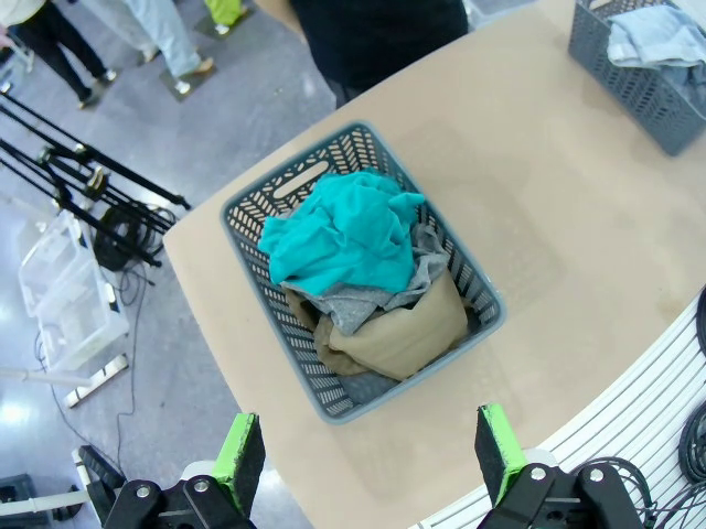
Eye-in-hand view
The surface at (296, 358) and the surface at (106, 303) sit about 1.50 m from each other.
The actual distance between the surface at (27, 190) and the surface at (100, 381) is close to 1.75 m.
Relative to the camera, the surface at (106, 303) sits at a depth of 1.52 m.
Going straight from the surface at (446, 235) to the surface at (298, 123) covers 1.43 m.
Of the surface at (296, 358) and the surface at (100, 381), the one in front from the camera's view is the surface at (296, 358).
The range from the camera to the surface at (227, 149) is 1.73 m.
Between the surface at (298, 123) and the surface at (27, 190), the more distant from the lens is the surface at (27, 190).
